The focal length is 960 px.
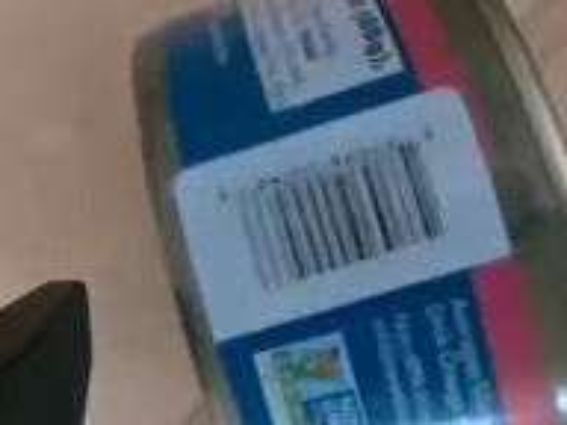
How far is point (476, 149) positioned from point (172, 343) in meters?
0.100

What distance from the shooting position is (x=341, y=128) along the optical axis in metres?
0.099

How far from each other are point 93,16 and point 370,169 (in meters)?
0.094

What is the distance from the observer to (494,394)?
9.9cm

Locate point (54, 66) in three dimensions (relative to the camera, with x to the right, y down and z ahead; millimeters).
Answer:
(-42, -27, 175)

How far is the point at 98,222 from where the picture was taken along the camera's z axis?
0.586 feet

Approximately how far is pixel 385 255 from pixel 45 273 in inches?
3.87

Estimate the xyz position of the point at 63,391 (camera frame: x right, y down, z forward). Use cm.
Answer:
(-2.1, 1.7, 9.4)

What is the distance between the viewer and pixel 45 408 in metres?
0.090

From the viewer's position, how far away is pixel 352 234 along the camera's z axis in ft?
0.320

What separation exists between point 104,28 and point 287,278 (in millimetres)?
93

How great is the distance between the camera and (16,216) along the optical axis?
6.97 inches

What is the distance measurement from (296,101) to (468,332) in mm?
29

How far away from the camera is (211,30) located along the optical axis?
110 mm

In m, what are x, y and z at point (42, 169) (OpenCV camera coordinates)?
(-0.044, -0.008, 0.177)

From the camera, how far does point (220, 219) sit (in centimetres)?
10.0

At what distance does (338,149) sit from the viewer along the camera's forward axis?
0.099 m
